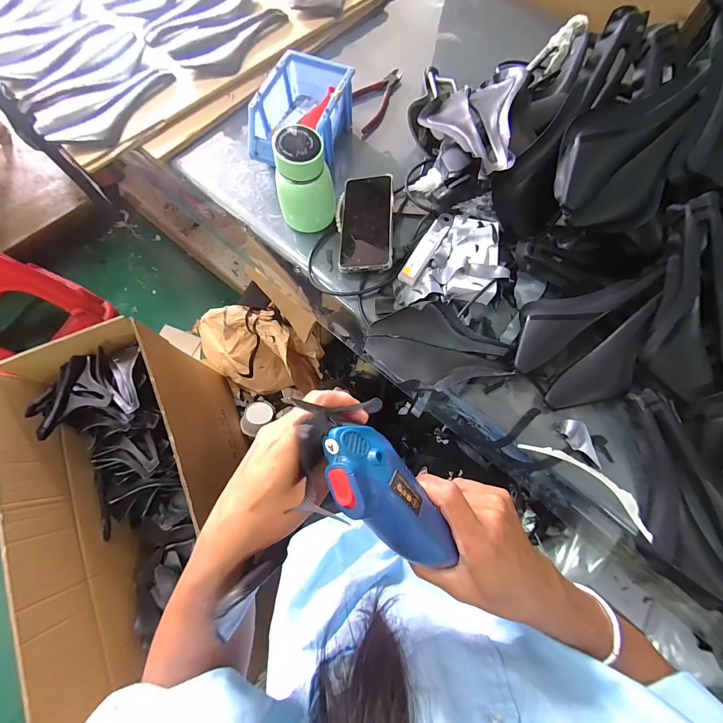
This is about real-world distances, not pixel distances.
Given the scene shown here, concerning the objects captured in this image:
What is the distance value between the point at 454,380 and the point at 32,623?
2.906 ft

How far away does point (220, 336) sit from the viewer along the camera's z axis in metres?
1.109

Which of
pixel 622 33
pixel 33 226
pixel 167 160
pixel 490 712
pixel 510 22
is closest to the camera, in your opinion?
pixel 490 712

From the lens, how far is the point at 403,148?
616 millimetres

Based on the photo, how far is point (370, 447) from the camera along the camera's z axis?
0.200 meters

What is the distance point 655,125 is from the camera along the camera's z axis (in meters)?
0.373

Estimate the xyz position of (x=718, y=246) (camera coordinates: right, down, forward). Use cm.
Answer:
(40.2, -12.9, 35.8)

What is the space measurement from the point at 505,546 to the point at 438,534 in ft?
0.156

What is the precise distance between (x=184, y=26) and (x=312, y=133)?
1.616ft

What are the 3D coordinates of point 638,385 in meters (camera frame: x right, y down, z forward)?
(0.360, 0.031, 0.412)

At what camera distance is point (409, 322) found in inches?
16.11

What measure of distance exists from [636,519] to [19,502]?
3.513 feet

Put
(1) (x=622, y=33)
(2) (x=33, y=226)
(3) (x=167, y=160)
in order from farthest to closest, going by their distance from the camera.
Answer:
1. (2) (x=33, y=226)
2. (3) (x=167, y=160)
3. (1) (x=622, y=33)

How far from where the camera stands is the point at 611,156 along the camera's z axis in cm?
38.9

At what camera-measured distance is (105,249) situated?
152.6 centimetres

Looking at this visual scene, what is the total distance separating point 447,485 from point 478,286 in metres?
0.303

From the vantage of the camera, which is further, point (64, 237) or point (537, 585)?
point (64, 237)

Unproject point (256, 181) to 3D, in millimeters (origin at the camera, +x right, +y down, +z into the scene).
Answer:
(-175, -300, 529)

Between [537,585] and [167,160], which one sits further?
[167,160]

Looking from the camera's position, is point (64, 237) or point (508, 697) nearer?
point (508, 697)

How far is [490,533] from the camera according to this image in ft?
0.701

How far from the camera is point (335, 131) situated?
0.539 meters

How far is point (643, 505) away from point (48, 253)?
6.904ft
